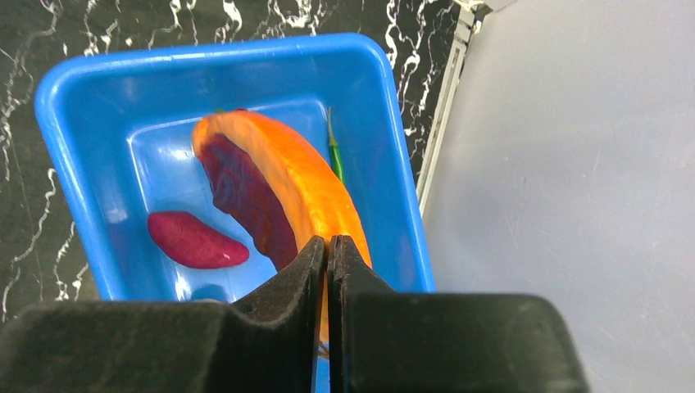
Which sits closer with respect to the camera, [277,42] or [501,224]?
[277,42]

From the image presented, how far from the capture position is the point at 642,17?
358mm

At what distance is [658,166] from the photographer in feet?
1.013

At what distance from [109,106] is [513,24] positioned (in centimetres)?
54.1

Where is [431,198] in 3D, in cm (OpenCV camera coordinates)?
(13.5, -0.3, 57.6)

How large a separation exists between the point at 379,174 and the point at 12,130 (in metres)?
0.377

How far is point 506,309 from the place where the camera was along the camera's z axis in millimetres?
33

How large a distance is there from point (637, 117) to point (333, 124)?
325mm

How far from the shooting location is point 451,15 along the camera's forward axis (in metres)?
0.557

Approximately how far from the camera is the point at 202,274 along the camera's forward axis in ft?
1.354

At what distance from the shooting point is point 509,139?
468 millimetres

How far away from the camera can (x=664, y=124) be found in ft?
1.028

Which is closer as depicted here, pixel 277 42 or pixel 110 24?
pixel 277 42

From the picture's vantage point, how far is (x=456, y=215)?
0.517 metres

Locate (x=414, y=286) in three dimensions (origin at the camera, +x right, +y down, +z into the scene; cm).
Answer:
(7.7, 10.0, 41.3)

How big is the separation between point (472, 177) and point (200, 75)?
374 mm

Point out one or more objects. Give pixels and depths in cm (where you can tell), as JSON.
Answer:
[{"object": "thin green stick", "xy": [334, 151], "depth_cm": 47.1}, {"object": "blue tray", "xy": [56, 139], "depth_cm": 26.3}, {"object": "orange-brown curved slice", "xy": [279, 188]}]

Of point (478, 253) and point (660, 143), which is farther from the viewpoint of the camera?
point (478, 253)
